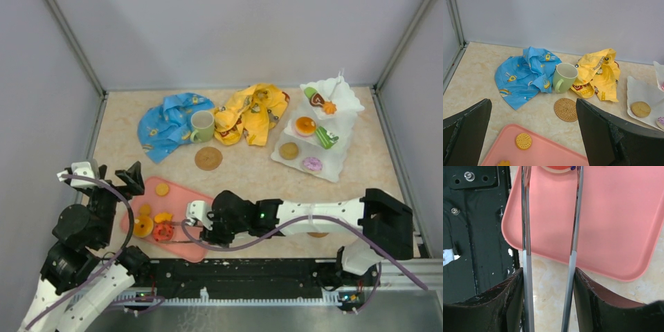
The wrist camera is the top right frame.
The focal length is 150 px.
The round biscuit at (523, 141) closer than 40 cm to the fingertips? Yes.
